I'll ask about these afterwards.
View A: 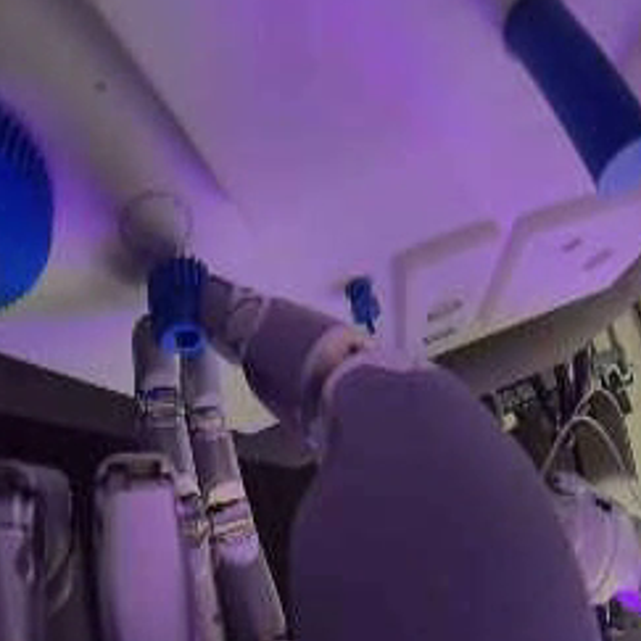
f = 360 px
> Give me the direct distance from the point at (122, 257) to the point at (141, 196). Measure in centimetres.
About 2.3 centimeters apart.
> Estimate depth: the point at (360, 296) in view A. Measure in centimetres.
About 17.1 centimeters from the camera.
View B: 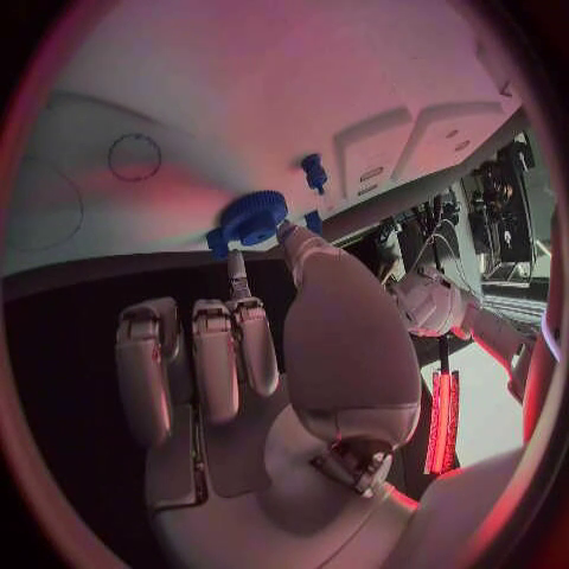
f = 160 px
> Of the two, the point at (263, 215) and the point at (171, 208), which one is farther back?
I'd go with the point at (263, 215).
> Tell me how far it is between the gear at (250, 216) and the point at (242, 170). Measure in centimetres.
Approximately 3.8 centimeters.
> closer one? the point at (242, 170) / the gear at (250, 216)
The closer one is the point at (242, 170).
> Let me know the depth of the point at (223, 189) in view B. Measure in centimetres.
The point at (223, 189) in view B sits about 9.2 centimeters away.
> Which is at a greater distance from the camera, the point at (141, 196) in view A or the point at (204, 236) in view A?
The farther one is the point at (204, 236) in view A.
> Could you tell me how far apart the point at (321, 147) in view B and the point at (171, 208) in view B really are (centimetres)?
I get 10.0 centimeters.
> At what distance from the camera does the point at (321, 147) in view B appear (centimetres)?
Depth: 8.5 centimeters.
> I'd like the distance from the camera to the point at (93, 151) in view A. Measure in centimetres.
The point at (93, 151) in view A sits about 7.7 centimeters away.
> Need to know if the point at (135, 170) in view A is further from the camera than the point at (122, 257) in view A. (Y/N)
N.
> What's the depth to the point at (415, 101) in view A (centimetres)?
The camera is 9.5 centimeters from the point at (415, 101) in view A.
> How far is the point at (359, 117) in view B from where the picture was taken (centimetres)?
6.4 centimeters.
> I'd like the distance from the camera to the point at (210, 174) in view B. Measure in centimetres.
Around 7.5 centimeters.
